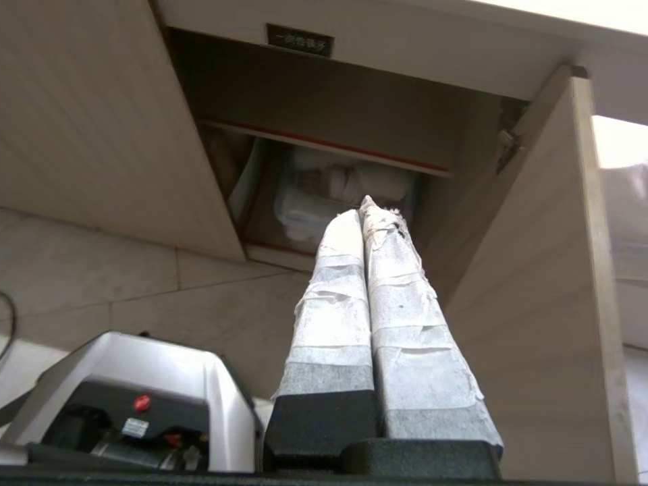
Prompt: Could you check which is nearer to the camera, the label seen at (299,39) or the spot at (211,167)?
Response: The label seen at (299,39) is nearer.

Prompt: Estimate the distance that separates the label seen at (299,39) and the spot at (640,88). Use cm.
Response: approx 31.5 centimeters

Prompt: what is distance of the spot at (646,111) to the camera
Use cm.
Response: Approximately 40.5 centimeters.

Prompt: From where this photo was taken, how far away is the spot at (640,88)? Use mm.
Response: The spot at (640,88) sits about 379 millimeters away.

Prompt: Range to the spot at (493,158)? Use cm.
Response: 52.8 centimeters.

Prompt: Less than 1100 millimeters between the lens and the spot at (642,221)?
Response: yes

